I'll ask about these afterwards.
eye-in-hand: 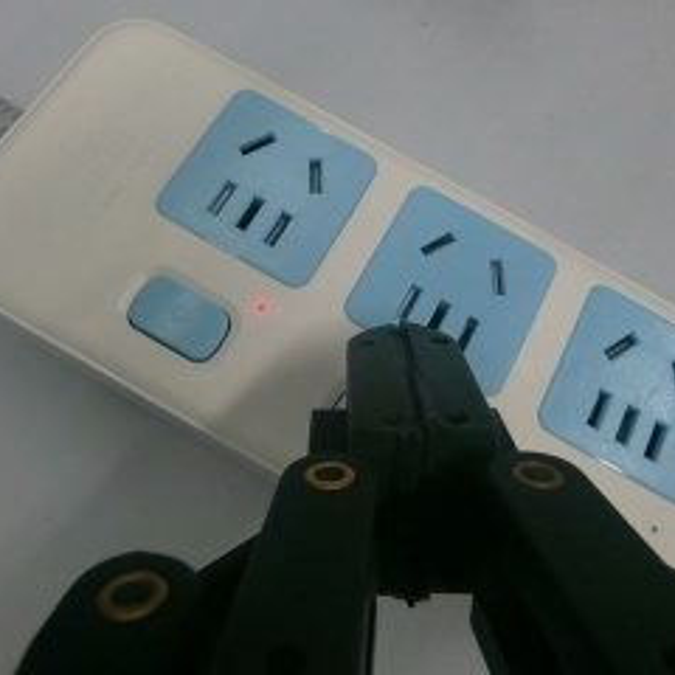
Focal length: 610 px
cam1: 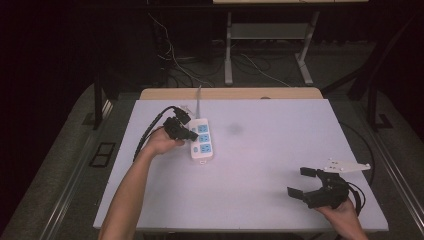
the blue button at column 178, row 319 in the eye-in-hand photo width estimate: 1.2 centimetres
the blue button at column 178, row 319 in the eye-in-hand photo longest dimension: 1.8 centimetres
